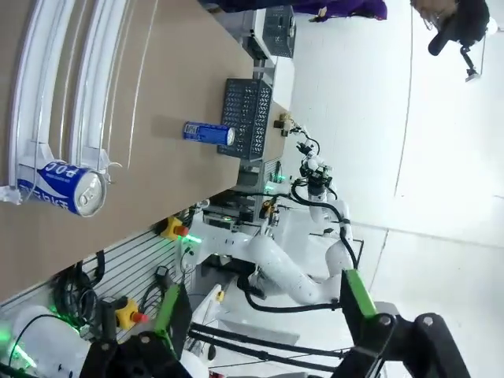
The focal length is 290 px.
[request] Can you estimate how wide the table can actually is? Report lengths in inches. Answer in JSON.
[reply] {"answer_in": 2.1}
[request] Length of the table can (longest side)? Report lengths in inches. Answer in JSON.
[reply] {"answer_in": 5.6}
[request] Distance of the dispenser from the lens? Report lengths in inches. Answer in JSON.
[reply] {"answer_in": 11.4}
